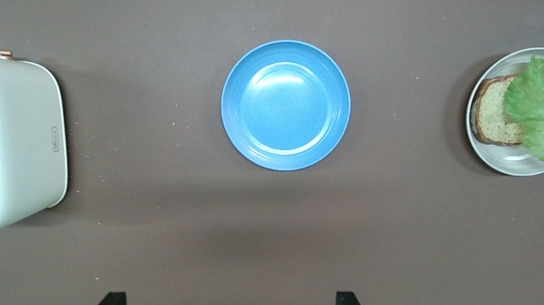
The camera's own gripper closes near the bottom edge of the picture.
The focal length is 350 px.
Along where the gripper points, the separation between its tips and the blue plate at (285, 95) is 16.0 in.
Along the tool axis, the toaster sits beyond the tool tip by 11.1 in.
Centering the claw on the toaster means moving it 11.6 in left and 1.4 in up.
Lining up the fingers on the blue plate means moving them 2.3 in right and 5.4 in up.
